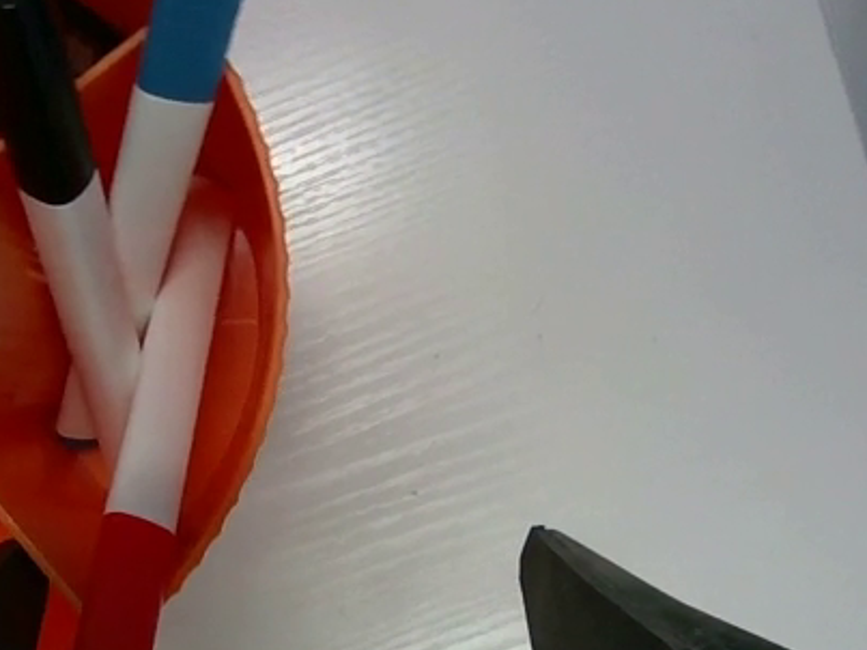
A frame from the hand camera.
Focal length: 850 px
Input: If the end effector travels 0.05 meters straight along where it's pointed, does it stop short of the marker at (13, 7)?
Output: nope
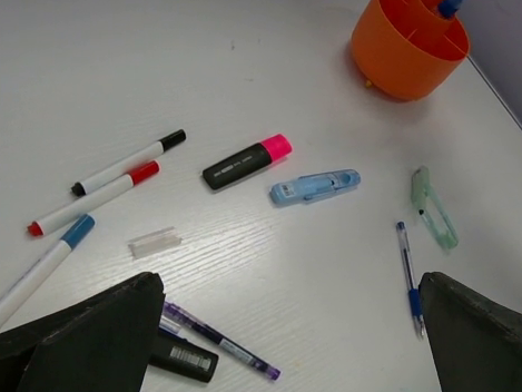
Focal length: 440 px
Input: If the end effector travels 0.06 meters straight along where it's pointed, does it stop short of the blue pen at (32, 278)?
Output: yep
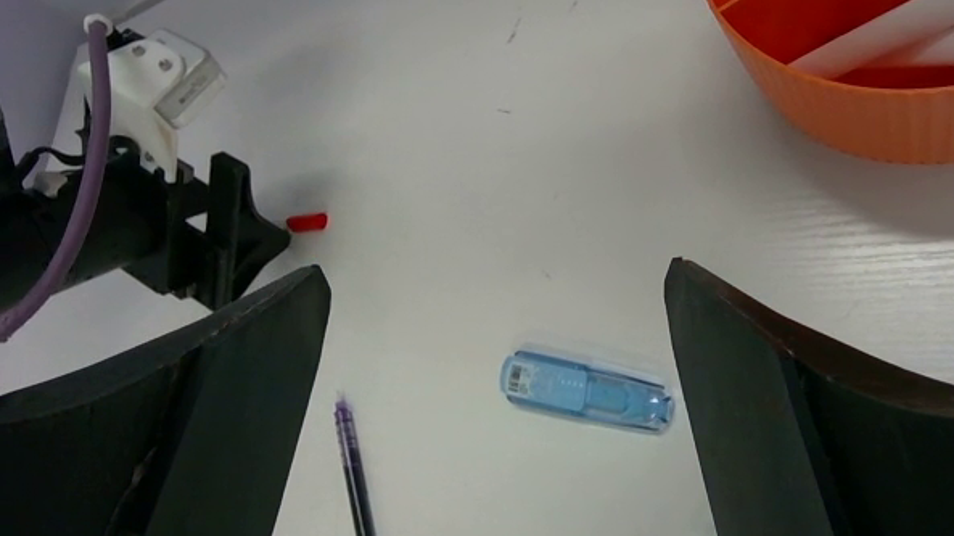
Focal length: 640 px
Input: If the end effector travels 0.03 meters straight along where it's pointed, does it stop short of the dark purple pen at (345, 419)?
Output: yep
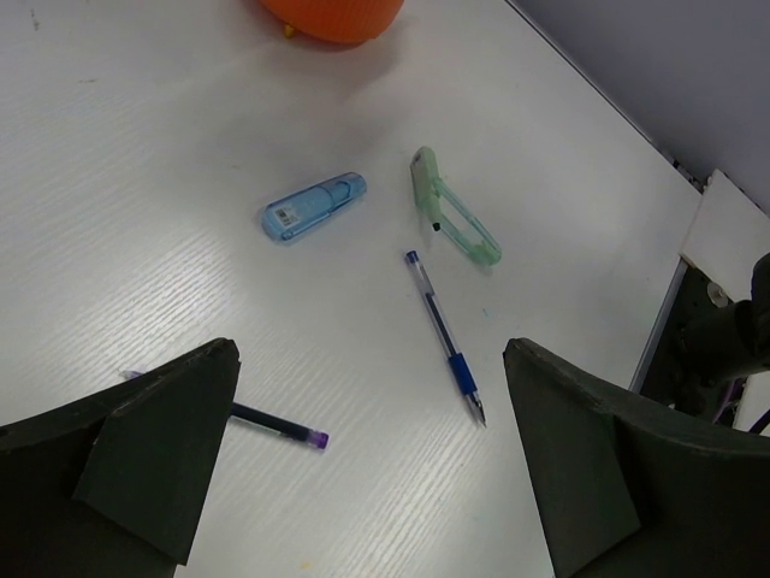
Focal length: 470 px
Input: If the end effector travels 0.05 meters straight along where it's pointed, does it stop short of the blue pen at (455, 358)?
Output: yep
